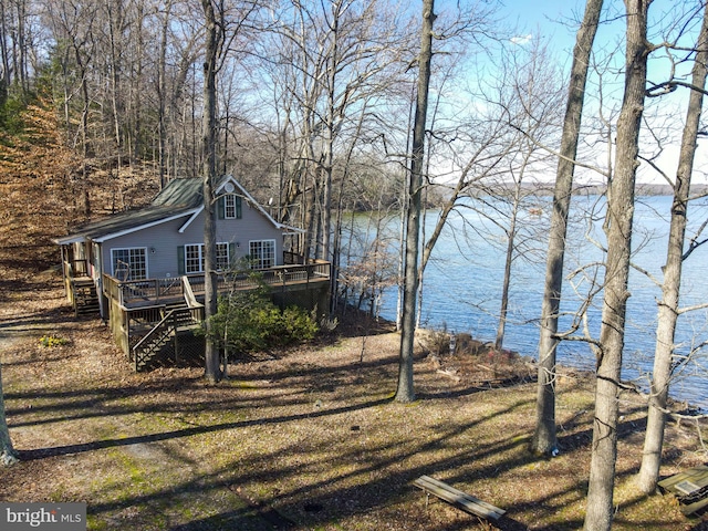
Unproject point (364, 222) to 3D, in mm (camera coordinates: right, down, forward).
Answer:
(995, -4034, 43750)

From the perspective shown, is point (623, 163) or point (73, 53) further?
point (73, 53)

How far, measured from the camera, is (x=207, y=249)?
12156 millimetres

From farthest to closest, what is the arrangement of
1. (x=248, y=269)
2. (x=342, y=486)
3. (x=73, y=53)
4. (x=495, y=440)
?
(x=73, y=53) > (x=248, y=269) > (x=495, y=440) > (x=342, y=486)

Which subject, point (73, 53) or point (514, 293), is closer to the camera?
point (514, 293)

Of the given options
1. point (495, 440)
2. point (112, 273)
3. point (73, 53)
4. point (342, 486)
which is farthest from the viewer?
point (73, 53)

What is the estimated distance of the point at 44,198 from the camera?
76.2 feet

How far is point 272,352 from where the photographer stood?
1630 centimetres

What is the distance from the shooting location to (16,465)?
8234 millimetres

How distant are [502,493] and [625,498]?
2.35 metres

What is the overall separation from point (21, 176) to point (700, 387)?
3122cm

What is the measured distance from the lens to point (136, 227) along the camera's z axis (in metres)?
17.2

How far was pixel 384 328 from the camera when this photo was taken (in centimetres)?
2245

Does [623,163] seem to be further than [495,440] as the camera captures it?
No

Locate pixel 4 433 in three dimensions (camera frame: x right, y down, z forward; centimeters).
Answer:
(-622, 298, 823)

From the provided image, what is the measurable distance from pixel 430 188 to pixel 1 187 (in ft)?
67.5

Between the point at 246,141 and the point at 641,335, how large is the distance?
24424 mm

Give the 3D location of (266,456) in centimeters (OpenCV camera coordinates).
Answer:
(-179, 388, 940)

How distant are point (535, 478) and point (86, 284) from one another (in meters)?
16.8

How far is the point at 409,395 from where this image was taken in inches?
490

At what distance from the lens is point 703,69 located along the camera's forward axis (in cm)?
862

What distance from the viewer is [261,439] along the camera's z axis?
397 inches

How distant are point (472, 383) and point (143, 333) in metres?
10.3
